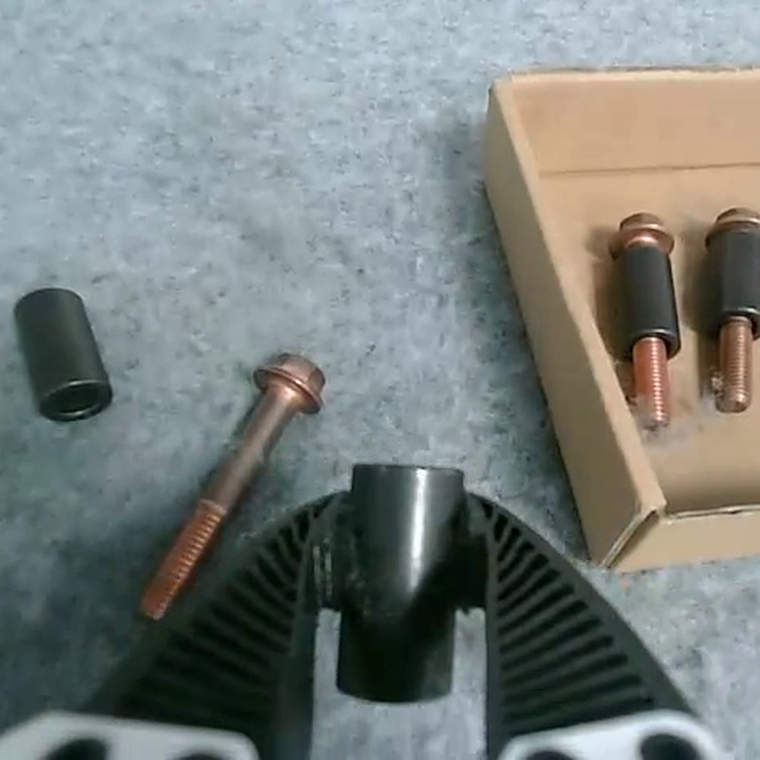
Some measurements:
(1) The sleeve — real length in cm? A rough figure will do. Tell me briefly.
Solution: Taking its longest dimension, the sleeve measures about 4 centimetres.
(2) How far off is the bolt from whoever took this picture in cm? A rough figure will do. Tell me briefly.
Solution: The bolt appears at a camera distance of 18 centimetres.
